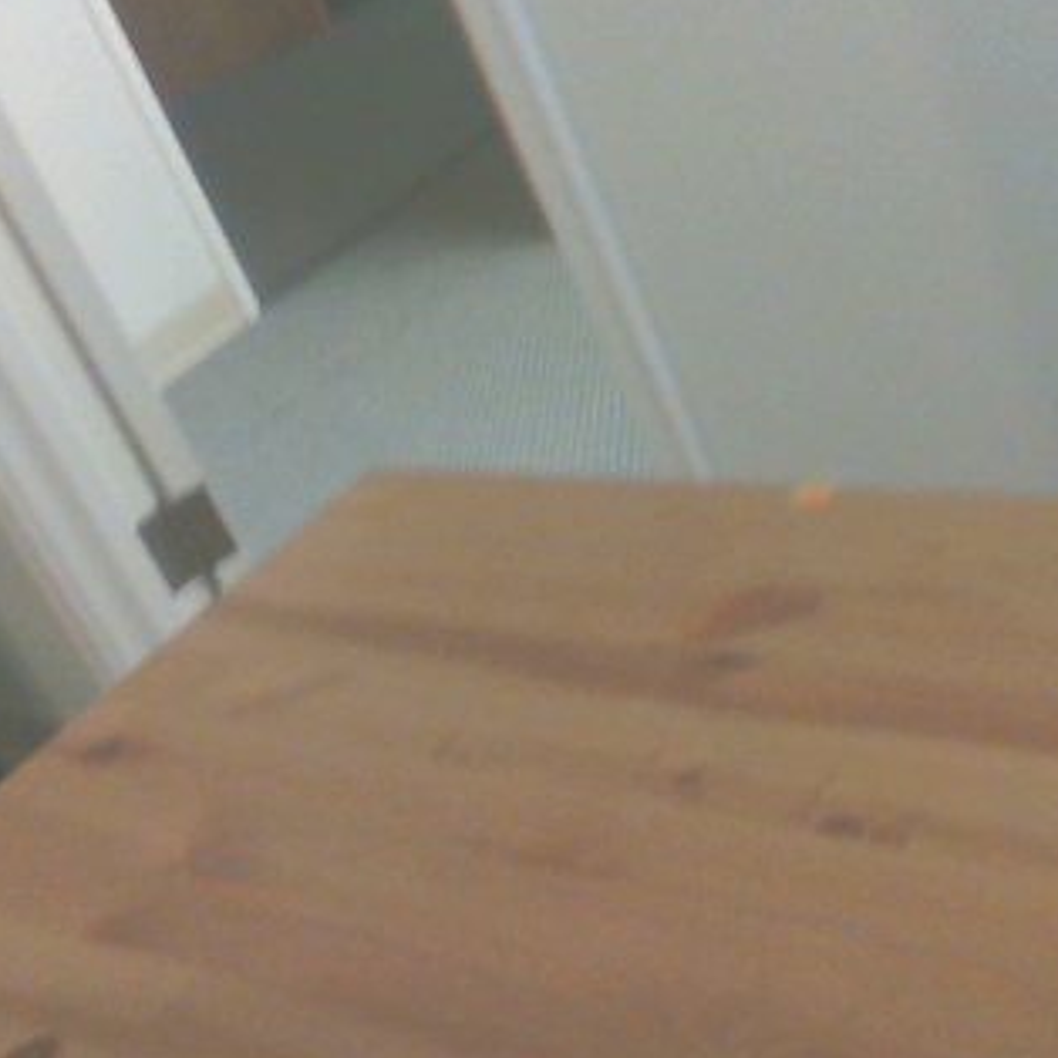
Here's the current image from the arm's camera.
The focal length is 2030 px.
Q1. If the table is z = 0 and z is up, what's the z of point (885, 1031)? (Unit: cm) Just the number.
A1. 0.0

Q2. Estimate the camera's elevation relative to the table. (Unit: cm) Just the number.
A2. 45.9

